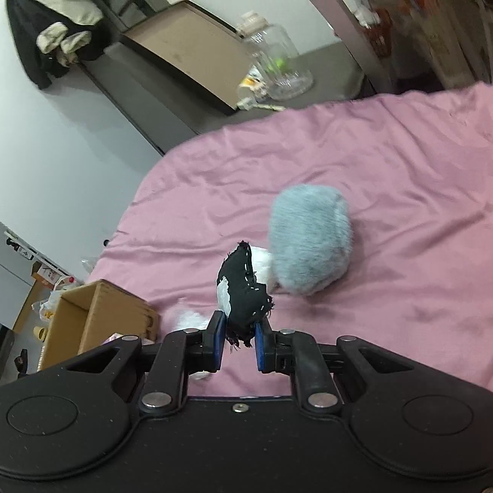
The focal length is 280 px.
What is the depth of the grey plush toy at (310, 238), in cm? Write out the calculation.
Actual span: about 8.8 cm
Opposite edges: (310, 184), (310, 294)
Span in pixels = 294 - 184 = 110 px
Depth = focal length * actual span / span in pixels = 280 * 8.8 / 110 = 22.4 cm
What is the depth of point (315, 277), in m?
0.211
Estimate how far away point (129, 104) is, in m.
1.342
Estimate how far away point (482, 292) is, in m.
0.161
